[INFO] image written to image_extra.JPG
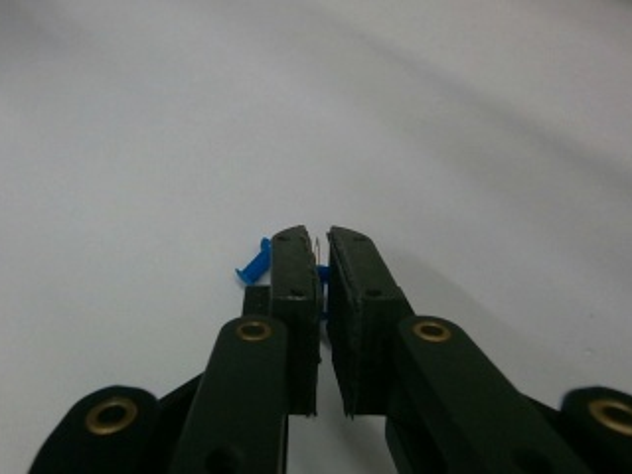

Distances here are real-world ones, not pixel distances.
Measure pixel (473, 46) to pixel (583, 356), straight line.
0.118 metres
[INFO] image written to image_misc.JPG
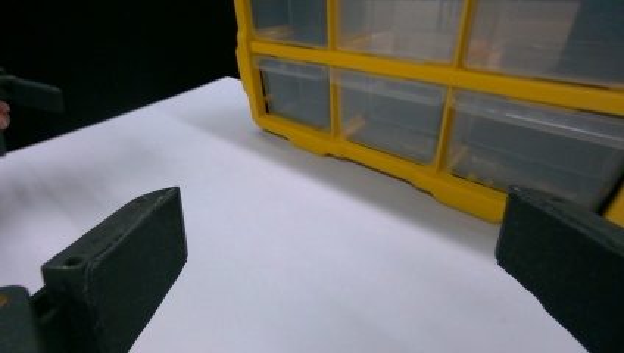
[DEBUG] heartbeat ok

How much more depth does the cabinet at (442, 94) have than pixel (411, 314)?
0.045 metres
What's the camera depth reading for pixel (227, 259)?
0.259 metres
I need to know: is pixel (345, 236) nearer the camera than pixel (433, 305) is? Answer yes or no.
No
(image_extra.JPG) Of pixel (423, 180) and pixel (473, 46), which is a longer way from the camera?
Pixel (473, 46)
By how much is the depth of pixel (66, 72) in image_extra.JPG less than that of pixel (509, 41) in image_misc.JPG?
0.039 metres
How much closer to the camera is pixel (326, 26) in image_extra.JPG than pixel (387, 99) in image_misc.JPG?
0.116 metres
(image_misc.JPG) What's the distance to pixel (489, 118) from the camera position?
0.234 metres
